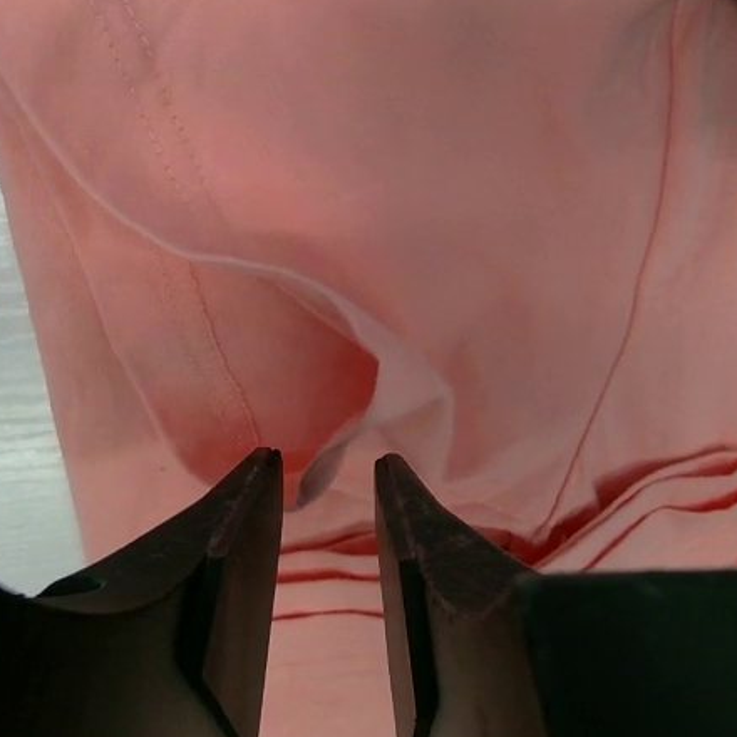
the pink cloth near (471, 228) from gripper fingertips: 7.1 cm
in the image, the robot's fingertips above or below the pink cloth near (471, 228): below
